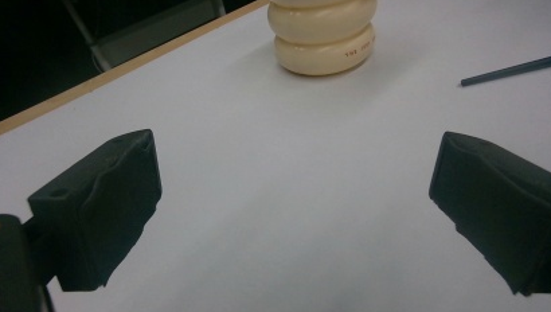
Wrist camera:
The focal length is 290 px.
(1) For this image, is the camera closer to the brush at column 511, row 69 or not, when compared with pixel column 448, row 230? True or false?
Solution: False.
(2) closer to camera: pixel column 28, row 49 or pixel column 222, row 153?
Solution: Pixel column 222, row 153.
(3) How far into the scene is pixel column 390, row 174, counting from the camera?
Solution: 7.4 in.
